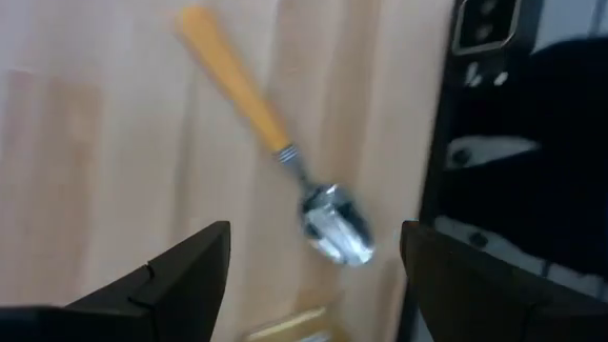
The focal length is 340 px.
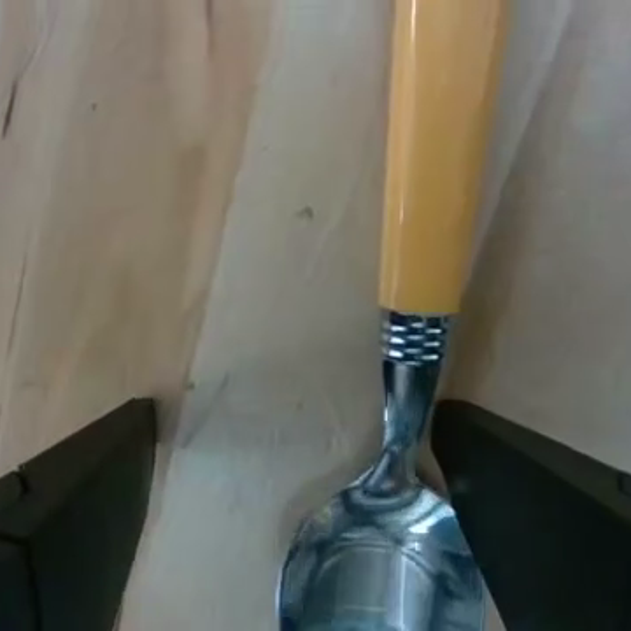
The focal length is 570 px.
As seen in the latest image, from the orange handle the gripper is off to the left.
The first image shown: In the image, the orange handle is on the left.
